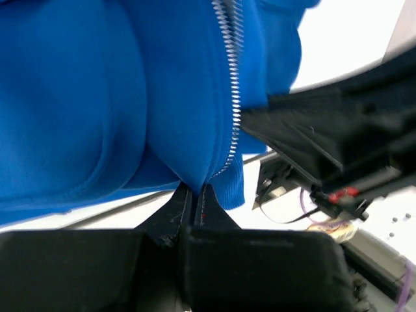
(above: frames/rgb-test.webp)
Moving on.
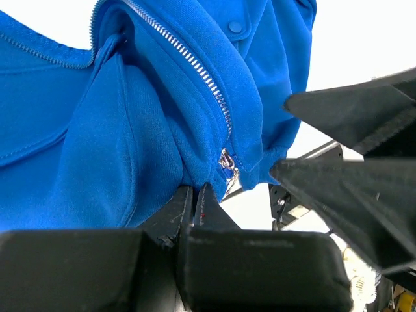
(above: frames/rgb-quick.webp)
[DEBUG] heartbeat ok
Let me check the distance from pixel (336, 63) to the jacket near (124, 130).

45.4 cm or so.

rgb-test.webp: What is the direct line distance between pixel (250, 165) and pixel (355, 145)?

Estimated: 27.1 cm.

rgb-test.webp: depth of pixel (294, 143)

Approximately 17.9 cm.

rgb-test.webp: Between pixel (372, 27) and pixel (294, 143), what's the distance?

It comes to 42.4 cm.

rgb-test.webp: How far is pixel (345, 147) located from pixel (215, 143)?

It comes to 9.8 cm.

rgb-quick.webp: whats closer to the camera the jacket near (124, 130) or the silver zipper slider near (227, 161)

That's the jacket.

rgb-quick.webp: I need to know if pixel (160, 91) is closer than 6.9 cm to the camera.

no

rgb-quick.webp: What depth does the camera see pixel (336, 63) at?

It's 45.9 cm away.

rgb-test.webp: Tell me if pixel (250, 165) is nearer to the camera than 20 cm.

no

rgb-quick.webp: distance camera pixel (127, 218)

13.3 cm, roughly.

